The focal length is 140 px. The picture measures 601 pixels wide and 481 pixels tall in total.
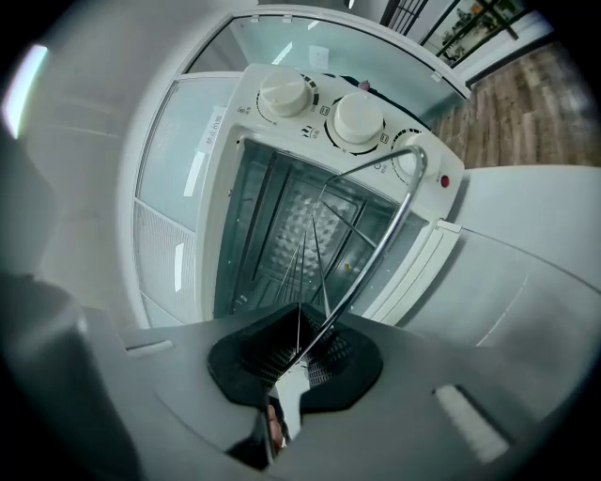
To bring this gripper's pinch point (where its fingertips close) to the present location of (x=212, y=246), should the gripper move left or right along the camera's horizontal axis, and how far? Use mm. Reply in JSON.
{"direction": "left", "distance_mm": 93}

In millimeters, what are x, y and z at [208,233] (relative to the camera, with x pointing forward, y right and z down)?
(137, -99, -2)

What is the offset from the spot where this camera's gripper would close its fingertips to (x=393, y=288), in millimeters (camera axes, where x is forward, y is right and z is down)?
(37, 116, 10)

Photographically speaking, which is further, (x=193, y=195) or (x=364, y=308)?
(x=193, y=195)

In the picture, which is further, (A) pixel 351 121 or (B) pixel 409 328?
(B) pixel 409 328

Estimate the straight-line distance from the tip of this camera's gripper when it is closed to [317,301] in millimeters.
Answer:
349

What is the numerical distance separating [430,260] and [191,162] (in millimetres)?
1140

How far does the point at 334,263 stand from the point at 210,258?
29.3 centimetres

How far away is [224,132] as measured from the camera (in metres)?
0.102

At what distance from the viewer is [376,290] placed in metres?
0.187

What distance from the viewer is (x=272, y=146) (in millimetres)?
114

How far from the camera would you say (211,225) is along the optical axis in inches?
5.30

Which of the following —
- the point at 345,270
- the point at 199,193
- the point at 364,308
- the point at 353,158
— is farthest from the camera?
the point at 199,193

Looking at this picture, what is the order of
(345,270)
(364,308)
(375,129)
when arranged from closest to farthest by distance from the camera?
(375,129), (364,308), (345,270)

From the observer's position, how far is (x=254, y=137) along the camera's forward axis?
0.359ft

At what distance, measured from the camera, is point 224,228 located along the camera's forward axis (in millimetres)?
148

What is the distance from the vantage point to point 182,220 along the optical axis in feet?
2.653

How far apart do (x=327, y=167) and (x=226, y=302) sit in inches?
10.90

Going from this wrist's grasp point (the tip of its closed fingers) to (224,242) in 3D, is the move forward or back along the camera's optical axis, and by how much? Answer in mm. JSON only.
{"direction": "forward", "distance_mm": 54}

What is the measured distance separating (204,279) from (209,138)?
92.5cm

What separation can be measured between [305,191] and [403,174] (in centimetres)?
26.6

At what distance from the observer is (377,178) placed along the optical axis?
0.107 m

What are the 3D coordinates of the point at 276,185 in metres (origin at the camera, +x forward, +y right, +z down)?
(0.298, -0.054, -0.108)

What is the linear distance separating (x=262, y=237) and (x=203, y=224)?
224mm

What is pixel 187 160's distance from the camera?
27.99 inches

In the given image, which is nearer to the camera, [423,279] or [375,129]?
[375,129]

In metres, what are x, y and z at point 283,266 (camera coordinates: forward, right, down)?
(0.419, -0.055, 0.094)
